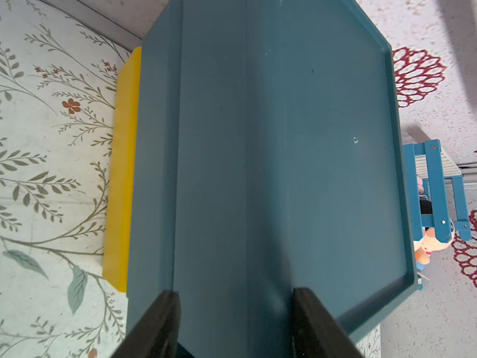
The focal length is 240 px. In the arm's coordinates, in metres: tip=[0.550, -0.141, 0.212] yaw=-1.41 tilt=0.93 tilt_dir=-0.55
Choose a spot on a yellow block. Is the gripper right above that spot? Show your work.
Yellow block: pixel (119, 269)
Where the gripper would land: (241, 300)
Error right in the picture ≈ -0.008 m
Error up in the picture ≈ -0.009 m (measured in the arm's xy plane; from this camera angle, the point appears above the landing spot)
Picture right, in the arm's axes = (cos(yaw), sin(yaw)) = (cos(-1.41), sin(-1.41)) = (0.160, -0.987)
Picture up, in the arm's axes = (-sin(yaw), cos(yaw)) = (0.987, 0.160)
Move = error right * picture right + error up * picture up = -0.008 * (0.160, -0.987) + (-0.009) * (0.987, 0.160) = (-0.010, 0.006) m
Goal = tip + move = (0.550, -0.141) + (-0.010, 0.006) = (0.540, -0.135) m
Distance to move = sqrt((-0.010)^2 + 0.006^2) = 0.012 m
Lined up (within 0.02 m)? 0.012 < 0.02, so yes
